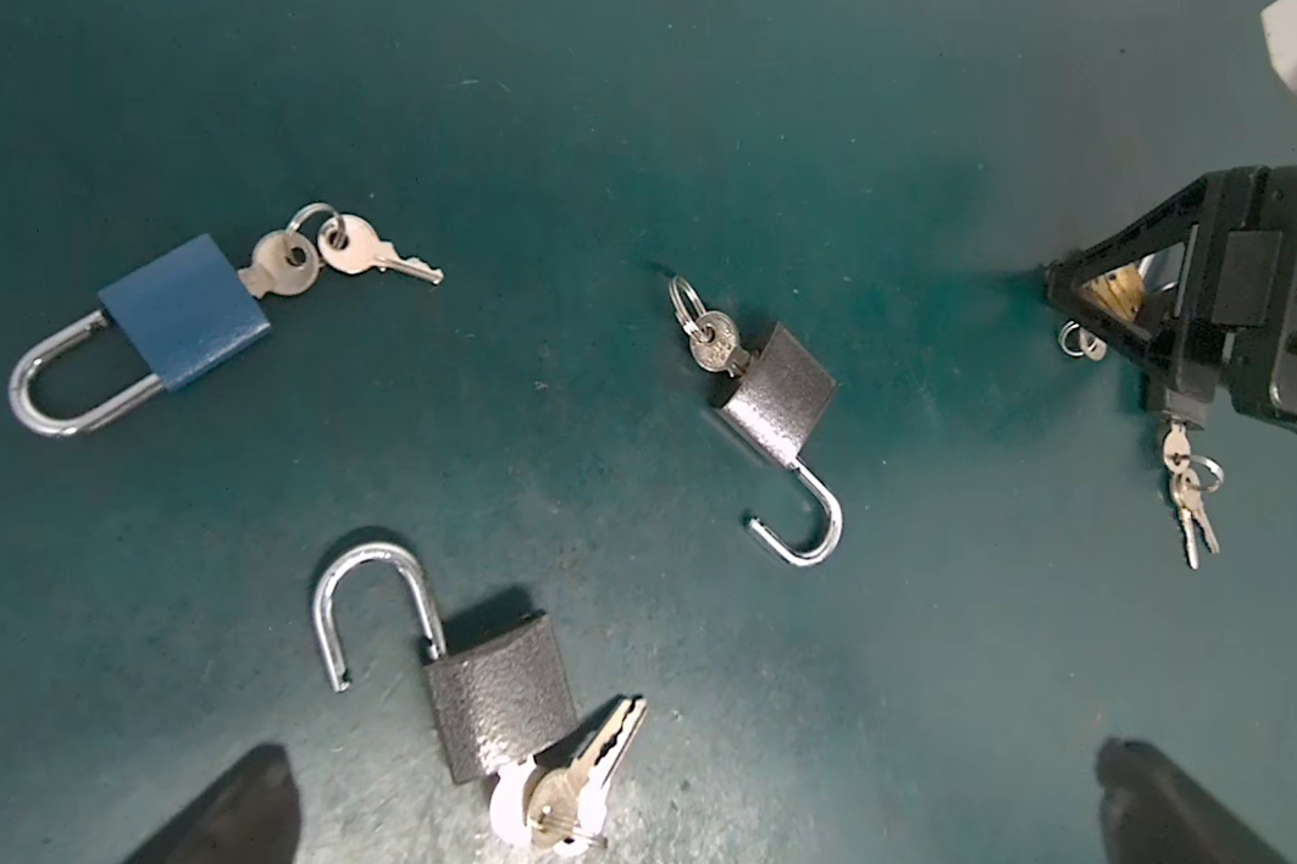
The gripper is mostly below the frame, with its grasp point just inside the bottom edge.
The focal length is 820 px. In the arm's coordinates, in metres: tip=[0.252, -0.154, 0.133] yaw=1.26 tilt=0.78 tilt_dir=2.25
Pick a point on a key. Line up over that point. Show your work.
Key: at (355, 250)
Going straight down, the gripper lands at: (450, 632)
Offset right in the image ≈ -0.026 m
Offset up in the image ≈ 0.086 m
Image right, in the arm's axes = (cos(yaw), sin(yaw)) = (cos(1.26), sin(1.26)) = (0.306, 0.952)
Image up, in the arm's axes = (-sin(yaw), cos(yaw)) = (-0.952, 0.306)
Move = offset right × image right + offset up × image up = -0.026 × (0.306, 0.952) + 0.086 × (-0.952, 0.306) = (-0.090, 0.002) m
Target = tip + move = (0.252, -0.154) + (-0.090, 0.002) = (0.162, -0.152) m
Length of the move = √((-0.090)² + 0.002²) = 0.090 m
Lined up to begin with (within 0.02 m)? 0.090 ≥ 0.02, so no
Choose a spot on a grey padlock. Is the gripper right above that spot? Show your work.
Grey padlock: at (502, 687)
Going straight down, the gripper lands at: (450, 632)
Offset right in the image ≈ 0.011 m
Offset up in the image ≈ -0.012 m
Image right, in the arm's axes = (cos(yaw), sin(yaw)) = (cos(1.26), sin(1.26)) = (0.306, 0.952)
Image up, in the arm's axes = (-sin(yaw), cos(yaw)) = (-0.952, 0.306)
Move = offset right × image right + offset up × image up = 0.011 × (0.306, 0.952) + (-0.012) × (-0.952, 0.306) = (0.015, 0.007) m
Target = tip + move = (0.252, -0.154) + (0.015, 0.007) = (0.267, -0.147) m
Length of the move = √(0.015² + 0.007²) = 0.017 m
Lined up (within 0.02 m)? 0.017 < 0.02, so yes
